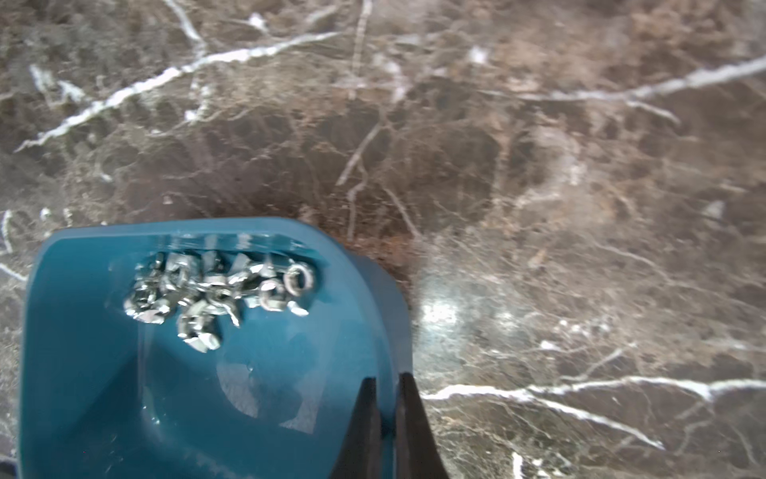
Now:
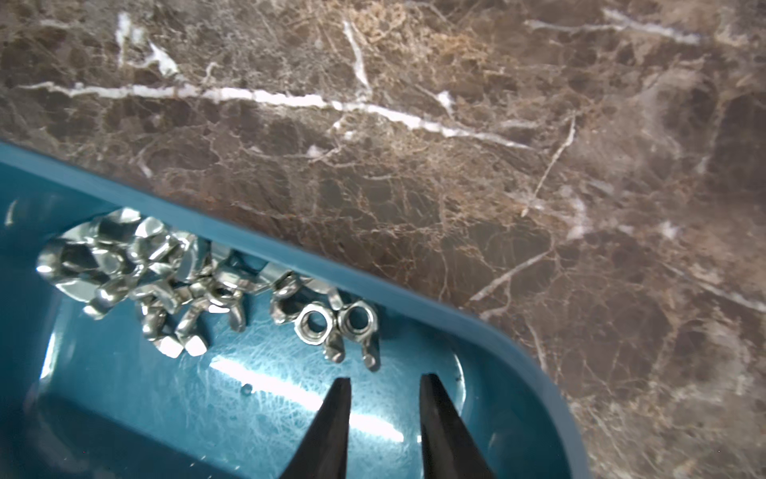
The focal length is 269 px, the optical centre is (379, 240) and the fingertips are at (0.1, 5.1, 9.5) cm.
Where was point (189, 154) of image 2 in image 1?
[122, 154]
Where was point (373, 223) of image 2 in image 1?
[250, 153]
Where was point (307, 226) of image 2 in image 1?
[211, 174]
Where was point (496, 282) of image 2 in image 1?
[350, 163]
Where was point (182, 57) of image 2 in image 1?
[80, 81]
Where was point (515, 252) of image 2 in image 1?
[356, 133]
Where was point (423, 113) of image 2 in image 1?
[247, 43]
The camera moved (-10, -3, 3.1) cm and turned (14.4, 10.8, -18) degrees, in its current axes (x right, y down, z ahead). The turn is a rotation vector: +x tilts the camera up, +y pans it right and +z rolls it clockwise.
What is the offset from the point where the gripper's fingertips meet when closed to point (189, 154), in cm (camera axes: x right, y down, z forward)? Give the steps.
Match in image 1: (122, 154)
Lens distortion: small
With the camera's turn undone = (122, 154) rotated by (-14.4, -10.8, 18) degrees = (73, 123)
Parallax in x = 73 − 189 = -116 px
Pixels from centre = 73 − 379 = -306 px
Depth = (focal length × move right − pixels from centre × move ahead) / parallax = (269 × (-10) − (-306) × 3.1) / (-116) = (-2690 − (-948.6)) / (-116) = -1741.4 / (-116) = 15.0 cm
Right of the camera ≈ -10.7 cm
Down from the camera ≈ -4.5 cm
From the fingertips = (right, down, depth) − fingertips = (-10.7, -4.5, 15.0) − (0.1, 5.1, 9.5) = (-10.8, -9.6, 5.5) cm
Is that point where the fingertips would close? no
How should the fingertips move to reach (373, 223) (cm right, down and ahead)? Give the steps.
Match in image 1: (250, 153)
Lens distortion: small
With the camera's turn undone = (250, 153) rotated by (-14.4, -10.8, 18) degrees = (219, 173)
Parallax in x = 219 − 373 = -154 px
Pixels from centre = 219 − 379 = -160 px
Depth = (focal length × move right − pixels from centre × move ahead) / parallax = (269 × (-10) − (-160) × 3.1) / (-154) = (-2690 − (-496)) / (-154) = -2194 / (-154) = 14.2 cm
Right of the camera = (x − centre x) × depth / focal length = (373 − 379) × 14.2 / 269 = -0.3 cm
Down from the camera = (y − centre y) × depth / focal length = (223 − 240) × 14.2 / 269 = -0.9 cm
From the fingertips = (right, down, depth) − fingertips = (-0.3, -0.9, 14.2) − (0.1, 5.1, 9.5) = (-0.4, -6.0, 4.7) cm
Is that point where the fingertips would close? no
